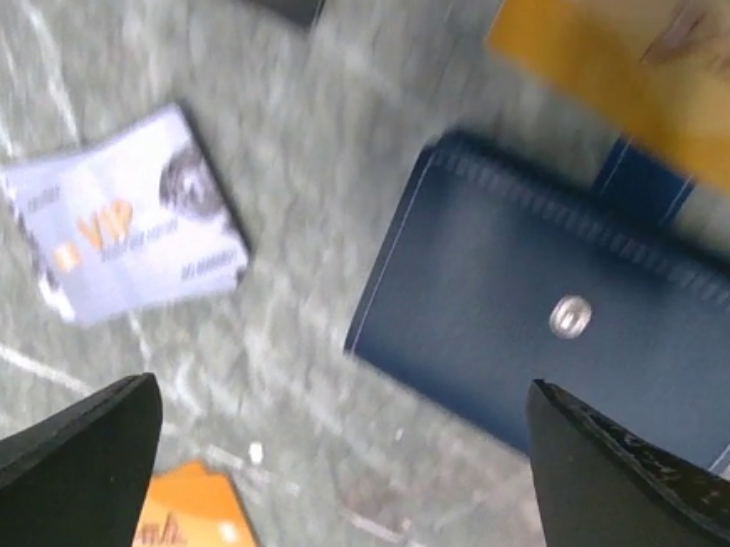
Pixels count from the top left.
Q1. Which edge of the photo, right or left, is the thin orange-gold card at pixel (621, 22) nearer to?
A. left
B. right
A1. B.

Q2. Suppose the image is mirrored top-to-bottom; is the wallet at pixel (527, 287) then positioned lower in it than the thin orange-gold card at pixel (621, 22)?
A. no
B. yes
A2. A.

Q3. Suppose the wallet gets nudged to the right in the picture; would it end up more centred?
A. no
B. yes
A3. A.

